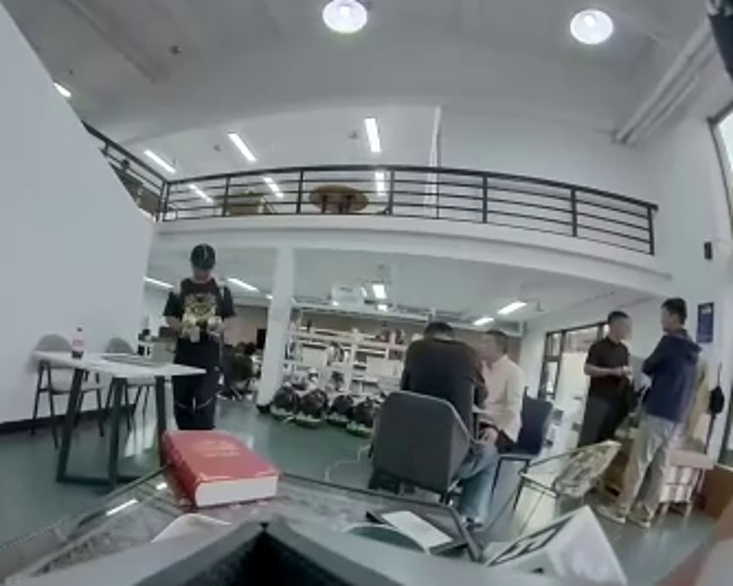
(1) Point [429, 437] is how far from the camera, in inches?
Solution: 54.6 inches
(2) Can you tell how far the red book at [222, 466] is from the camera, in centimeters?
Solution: 50.3 centimeters
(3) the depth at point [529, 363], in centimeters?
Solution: 801.9 centimeters
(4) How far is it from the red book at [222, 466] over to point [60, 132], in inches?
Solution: 111.4 inches
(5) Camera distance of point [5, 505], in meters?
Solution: 0.665 meters
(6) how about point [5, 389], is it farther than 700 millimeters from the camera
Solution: Yes
